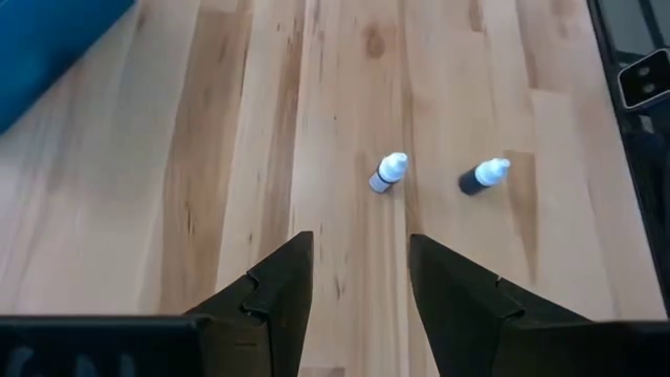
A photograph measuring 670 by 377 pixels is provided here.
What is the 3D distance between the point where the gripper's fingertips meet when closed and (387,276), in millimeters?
149

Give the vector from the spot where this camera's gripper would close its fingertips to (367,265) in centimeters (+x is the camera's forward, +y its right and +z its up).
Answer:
(14.0, 1.2, -3.5)

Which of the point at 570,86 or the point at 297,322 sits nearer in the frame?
the point at 297,322

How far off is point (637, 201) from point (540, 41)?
0.189m

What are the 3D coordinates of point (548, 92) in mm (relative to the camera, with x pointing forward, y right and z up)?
(341, 214, 101)

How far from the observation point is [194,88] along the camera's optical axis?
265 millimetres

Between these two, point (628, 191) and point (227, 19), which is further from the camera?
point (628, 191)

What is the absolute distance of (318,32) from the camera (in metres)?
0.306

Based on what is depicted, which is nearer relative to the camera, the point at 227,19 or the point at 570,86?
the point at 227,19

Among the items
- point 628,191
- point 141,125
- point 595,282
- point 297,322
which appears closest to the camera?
point 297,322

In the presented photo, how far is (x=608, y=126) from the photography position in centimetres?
34.4

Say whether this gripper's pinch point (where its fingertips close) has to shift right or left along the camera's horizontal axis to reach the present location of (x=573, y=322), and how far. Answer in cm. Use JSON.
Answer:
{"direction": "right", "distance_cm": 3.1}

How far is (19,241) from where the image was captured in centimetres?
21.0

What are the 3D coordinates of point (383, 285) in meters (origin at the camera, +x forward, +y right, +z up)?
(0.247, 0.034, -0.068)

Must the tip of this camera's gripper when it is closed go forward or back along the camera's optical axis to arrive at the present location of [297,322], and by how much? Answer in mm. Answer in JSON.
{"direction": "back", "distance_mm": 34}

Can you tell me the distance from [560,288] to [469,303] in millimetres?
263

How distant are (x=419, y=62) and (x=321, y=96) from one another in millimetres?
105

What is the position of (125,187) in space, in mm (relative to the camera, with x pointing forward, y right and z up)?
(232, -147, 3)

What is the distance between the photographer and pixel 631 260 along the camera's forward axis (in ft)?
0.979

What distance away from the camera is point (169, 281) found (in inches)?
8.66

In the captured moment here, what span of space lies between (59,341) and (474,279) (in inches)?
2.83

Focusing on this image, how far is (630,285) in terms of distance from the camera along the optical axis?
0.290 meters

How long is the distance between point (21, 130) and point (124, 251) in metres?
0.113

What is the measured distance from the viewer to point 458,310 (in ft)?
0.250

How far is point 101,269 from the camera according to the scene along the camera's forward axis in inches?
8.43

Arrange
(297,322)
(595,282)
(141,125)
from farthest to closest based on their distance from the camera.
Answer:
(595,282)
(141,125)
(297,322)

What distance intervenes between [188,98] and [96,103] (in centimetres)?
6.4
